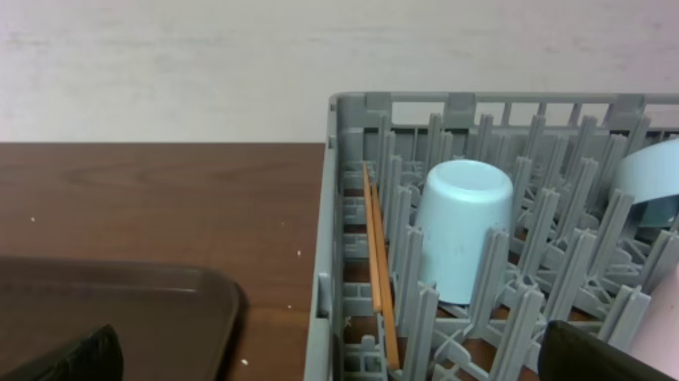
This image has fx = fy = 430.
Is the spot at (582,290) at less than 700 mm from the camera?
yes

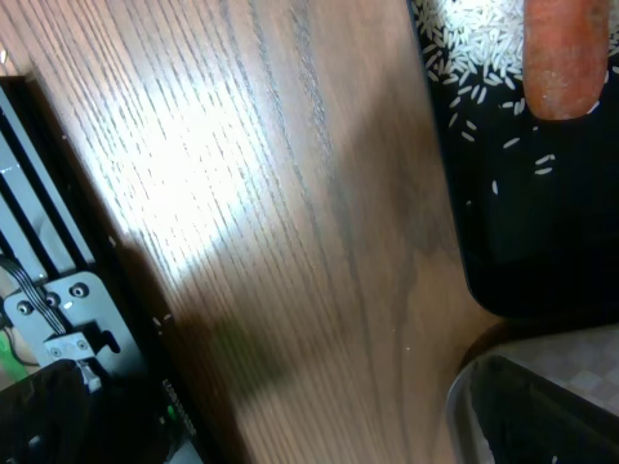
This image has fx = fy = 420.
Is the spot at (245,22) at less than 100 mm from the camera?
no

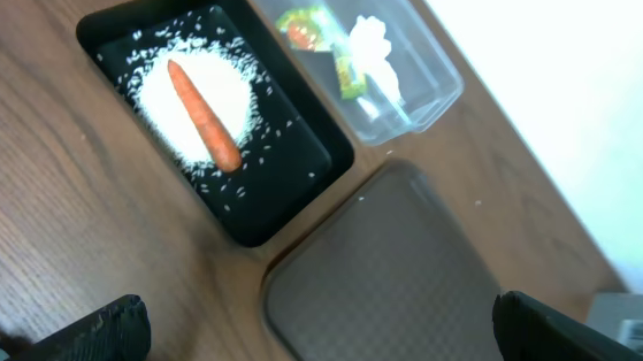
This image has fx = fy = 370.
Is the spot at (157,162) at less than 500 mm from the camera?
yes

